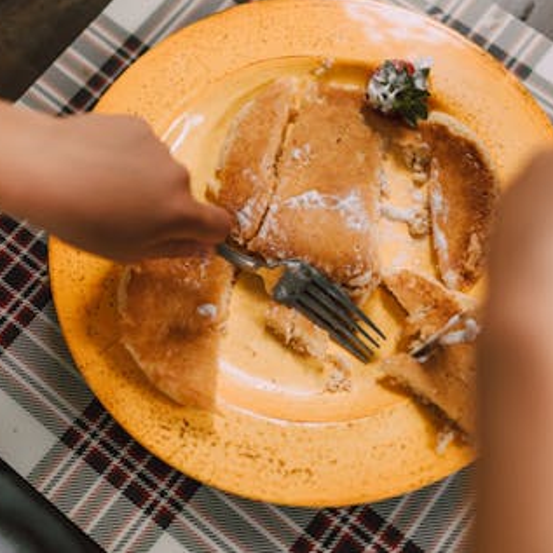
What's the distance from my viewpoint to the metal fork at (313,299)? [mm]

602 millimeters

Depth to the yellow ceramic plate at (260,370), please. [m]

0.608 meters

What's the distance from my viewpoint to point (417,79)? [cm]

61.6 centimeters

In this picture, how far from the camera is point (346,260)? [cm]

60.5 centimeters

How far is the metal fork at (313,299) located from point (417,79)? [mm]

128 millimeters

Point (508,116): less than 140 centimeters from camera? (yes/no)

yes

